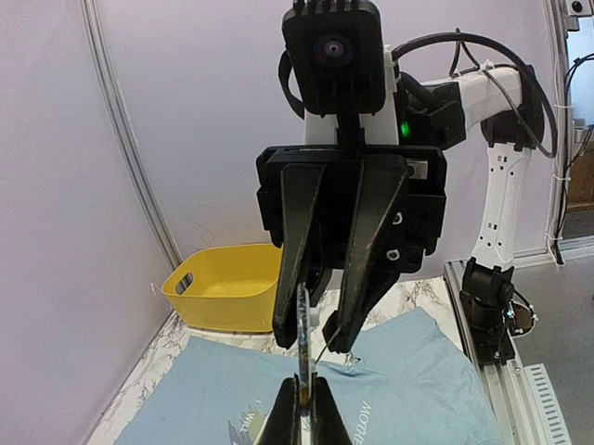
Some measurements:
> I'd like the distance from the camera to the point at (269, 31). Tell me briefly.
The depth is 544 mm.
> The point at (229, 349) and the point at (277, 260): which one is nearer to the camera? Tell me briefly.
That's the point at (229, 349).
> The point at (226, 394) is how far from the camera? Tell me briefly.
I'd estimate 514 mm.
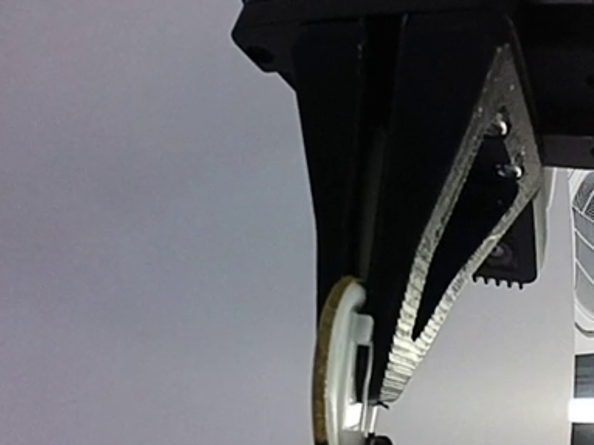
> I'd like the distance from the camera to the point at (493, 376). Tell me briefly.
The depth is 689 mm.
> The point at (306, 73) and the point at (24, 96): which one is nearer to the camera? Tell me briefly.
That's the point at (306, 73).
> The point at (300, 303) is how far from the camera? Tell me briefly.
I'd estimate 624 mm.
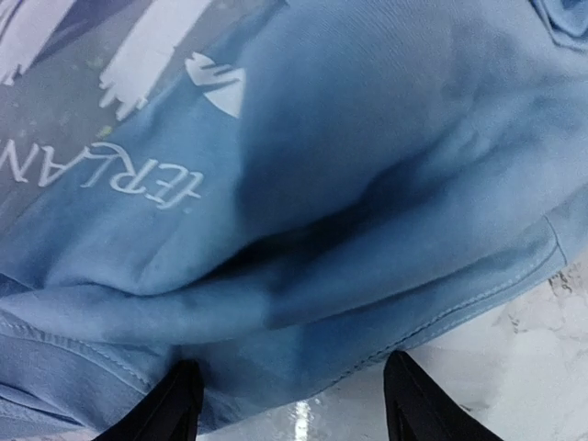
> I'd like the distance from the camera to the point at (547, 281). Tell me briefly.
The depth is 82 mm.
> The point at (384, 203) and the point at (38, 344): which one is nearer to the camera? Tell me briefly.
That's the point at (384, 203).
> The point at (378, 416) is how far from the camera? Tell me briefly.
I'd estimate 97 mm.
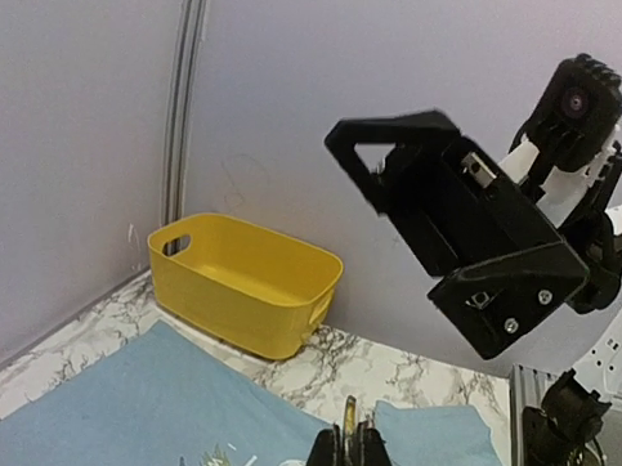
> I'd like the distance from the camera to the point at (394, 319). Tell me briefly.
The depth is 777 mm.
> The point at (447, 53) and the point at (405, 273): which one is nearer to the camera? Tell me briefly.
That's the point at (447, 53).
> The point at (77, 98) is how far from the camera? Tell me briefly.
I'd estimate 560 mm.
